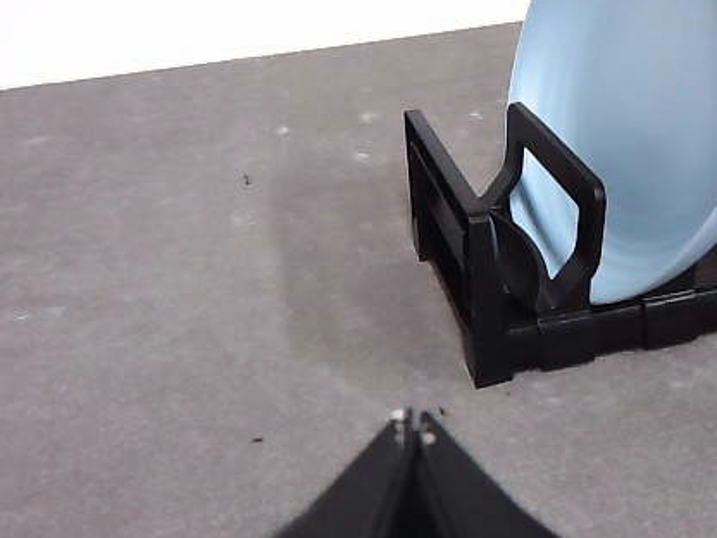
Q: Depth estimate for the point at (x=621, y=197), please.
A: 0.344 meters
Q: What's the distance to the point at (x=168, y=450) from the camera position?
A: 0.310 meters
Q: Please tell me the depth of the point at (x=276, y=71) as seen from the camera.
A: 0.714 meters
